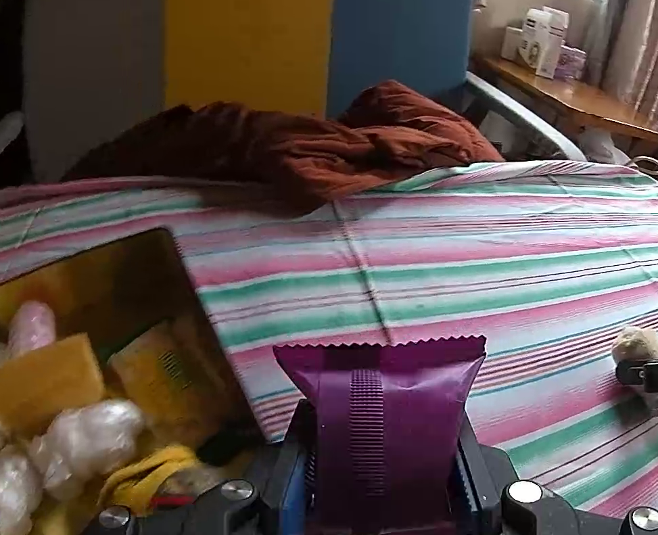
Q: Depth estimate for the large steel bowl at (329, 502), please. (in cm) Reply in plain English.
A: I can't see the large steel bowl here.
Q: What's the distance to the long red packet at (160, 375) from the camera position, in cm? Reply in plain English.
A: This photo doesn't show any long red packet.
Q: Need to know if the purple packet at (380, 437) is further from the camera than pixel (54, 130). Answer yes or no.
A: no
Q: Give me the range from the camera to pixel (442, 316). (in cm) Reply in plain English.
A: 32.1 cm, roughly.
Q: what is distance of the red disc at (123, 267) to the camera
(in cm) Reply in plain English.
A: I can't answer that: there isn't a red disc in the photo.
